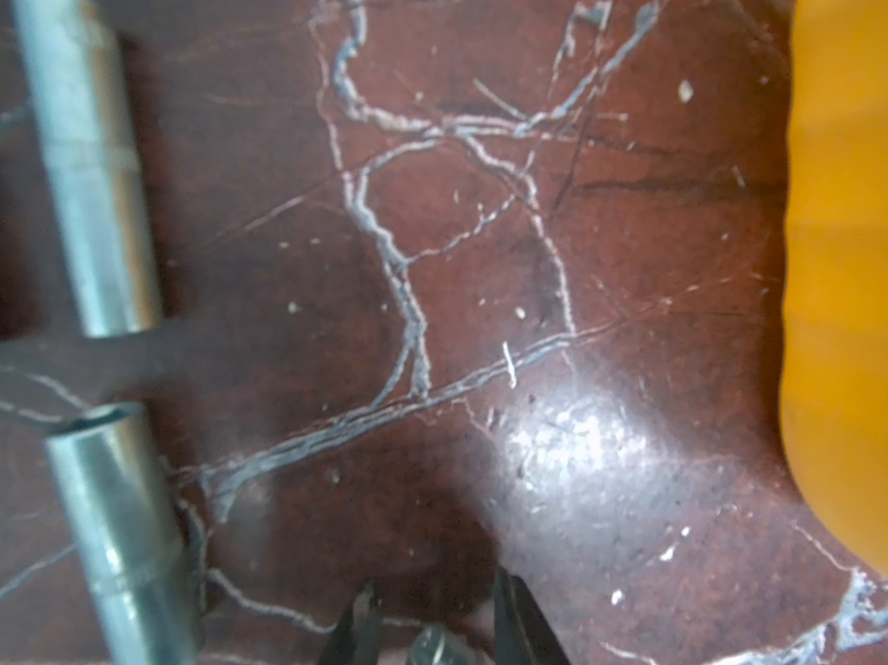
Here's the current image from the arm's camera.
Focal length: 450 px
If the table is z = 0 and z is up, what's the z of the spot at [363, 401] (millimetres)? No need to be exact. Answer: 0 mm
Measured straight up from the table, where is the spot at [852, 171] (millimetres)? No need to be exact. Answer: 20 mm
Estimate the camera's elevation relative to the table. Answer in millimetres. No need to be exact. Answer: 86 mm
